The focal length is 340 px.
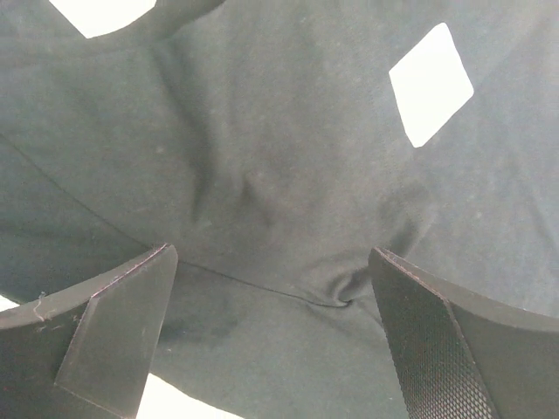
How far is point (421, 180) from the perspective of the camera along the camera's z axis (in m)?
0.219

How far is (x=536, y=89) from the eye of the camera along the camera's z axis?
0.762 ft

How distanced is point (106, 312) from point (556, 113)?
0.312 m

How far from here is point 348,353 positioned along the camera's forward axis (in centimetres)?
24.2

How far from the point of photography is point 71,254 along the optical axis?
0.156m

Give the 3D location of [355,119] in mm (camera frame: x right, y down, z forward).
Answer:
(46, -52, 189)

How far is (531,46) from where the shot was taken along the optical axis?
8.63 inches

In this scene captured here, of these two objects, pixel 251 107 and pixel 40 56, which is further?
pixel 251 107

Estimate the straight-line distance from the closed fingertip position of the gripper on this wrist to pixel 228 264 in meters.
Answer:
0.045

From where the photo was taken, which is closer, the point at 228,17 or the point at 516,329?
the point at 516,329

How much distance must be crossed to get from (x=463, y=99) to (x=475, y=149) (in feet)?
0.123

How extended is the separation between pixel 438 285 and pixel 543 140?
22.9 centimetres

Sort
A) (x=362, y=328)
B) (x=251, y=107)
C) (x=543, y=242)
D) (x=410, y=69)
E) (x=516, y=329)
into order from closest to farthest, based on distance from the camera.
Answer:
(x=516, y=329) < (x=251, y=107) < (x=410, y=69) < (x=362, y=328) < (x=543, y=242)

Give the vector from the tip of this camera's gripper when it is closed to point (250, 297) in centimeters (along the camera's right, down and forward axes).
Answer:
(-1.2, 3.1, 4.9)

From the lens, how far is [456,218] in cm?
24.1

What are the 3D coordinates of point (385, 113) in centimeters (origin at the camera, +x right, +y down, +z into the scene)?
(6.4, -5.6, 19.4)

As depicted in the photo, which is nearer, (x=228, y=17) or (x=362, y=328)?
(x=228, y=17)

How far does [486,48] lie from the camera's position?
0.207 meters

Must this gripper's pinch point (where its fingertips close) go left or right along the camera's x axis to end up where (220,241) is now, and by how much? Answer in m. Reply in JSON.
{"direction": "left", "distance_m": 0.026}

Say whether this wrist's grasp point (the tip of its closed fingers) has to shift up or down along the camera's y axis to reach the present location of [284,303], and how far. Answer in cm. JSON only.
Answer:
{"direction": "down", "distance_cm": 3.7}

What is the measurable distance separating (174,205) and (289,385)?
0.149m

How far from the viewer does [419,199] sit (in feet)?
0.732

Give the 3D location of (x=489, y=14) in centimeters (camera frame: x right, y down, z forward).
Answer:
(12.8, -11.7, 20.0)

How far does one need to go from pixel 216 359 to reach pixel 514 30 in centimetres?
27.2

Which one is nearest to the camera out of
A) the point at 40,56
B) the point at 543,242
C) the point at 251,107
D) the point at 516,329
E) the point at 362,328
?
the point at 516,329

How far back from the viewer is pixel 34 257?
15.1 centimetres

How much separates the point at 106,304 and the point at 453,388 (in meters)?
0.089
